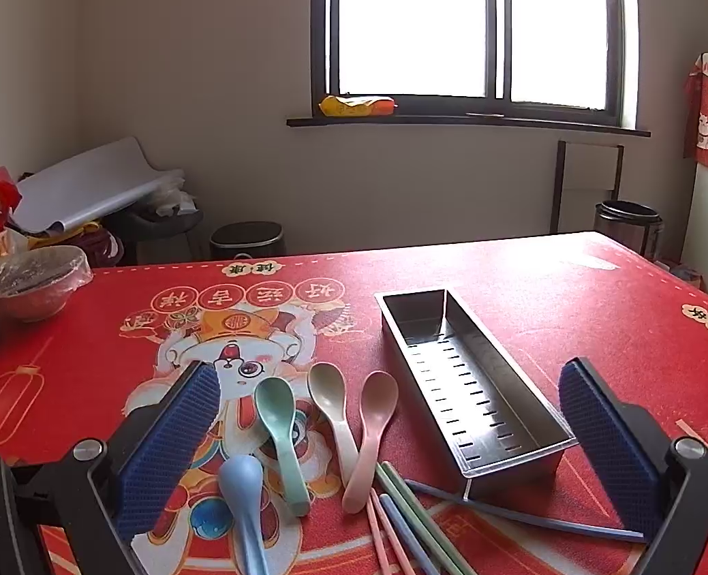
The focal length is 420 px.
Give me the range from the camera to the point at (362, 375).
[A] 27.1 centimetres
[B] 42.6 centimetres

B

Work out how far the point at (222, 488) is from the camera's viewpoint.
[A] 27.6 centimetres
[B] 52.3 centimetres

A

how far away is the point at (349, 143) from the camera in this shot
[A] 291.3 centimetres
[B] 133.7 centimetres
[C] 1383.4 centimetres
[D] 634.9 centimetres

B

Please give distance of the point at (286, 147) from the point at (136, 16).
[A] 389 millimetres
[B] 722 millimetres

B

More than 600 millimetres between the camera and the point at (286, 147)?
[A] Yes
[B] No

A

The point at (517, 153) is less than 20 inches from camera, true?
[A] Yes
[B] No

B

